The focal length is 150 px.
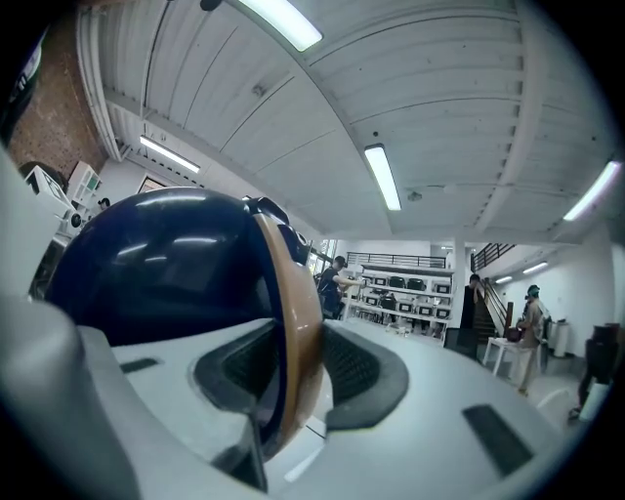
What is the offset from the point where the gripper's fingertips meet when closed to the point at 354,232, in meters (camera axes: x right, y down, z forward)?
(1.248, -0.450, 3.562)

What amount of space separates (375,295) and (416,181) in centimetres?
210.2

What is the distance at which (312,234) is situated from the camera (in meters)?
4.370

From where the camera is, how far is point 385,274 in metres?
2.616

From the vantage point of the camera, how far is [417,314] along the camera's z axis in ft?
6.560

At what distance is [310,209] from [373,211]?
1350mm

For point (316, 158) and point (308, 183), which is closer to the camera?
point (316, 158)

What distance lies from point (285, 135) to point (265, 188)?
4.225 ft

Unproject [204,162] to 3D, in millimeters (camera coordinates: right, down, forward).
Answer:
(-1892, -1611, 2222)

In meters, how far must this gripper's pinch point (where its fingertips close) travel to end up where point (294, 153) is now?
2.197

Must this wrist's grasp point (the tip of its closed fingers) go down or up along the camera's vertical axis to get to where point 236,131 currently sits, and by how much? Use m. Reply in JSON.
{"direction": "up", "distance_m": 1.620}

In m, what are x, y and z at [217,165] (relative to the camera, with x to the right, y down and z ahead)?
(-1.520, -1.430, 2.130)

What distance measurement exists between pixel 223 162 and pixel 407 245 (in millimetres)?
8013

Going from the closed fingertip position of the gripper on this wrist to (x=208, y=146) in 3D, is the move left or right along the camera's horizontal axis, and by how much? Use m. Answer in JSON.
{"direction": "left", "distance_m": 1.533}

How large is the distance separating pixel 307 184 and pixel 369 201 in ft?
3.687

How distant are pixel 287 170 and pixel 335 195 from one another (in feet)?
3.075

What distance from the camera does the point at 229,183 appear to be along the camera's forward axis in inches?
111.41

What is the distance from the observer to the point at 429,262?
5.998 m

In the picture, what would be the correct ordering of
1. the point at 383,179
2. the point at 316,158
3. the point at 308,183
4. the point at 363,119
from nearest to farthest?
the point at 363,119 → the point at 383,179 → the point at 316,158 → the point at 308,183

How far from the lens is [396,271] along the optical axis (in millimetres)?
2560

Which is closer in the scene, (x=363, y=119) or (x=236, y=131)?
(x=363, y=119)

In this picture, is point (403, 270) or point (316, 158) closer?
point (316, 158)

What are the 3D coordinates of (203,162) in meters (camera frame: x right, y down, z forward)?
(-1.923, -1.622, 2.231)

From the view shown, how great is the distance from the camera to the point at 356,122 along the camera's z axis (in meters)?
1.215

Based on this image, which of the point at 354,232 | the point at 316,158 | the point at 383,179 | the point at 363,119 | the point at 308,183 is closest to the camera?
the point at 363,119

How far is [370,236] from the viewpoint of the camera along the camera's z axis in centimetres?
349.7

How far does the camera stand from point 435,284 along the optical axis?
2.010 metres
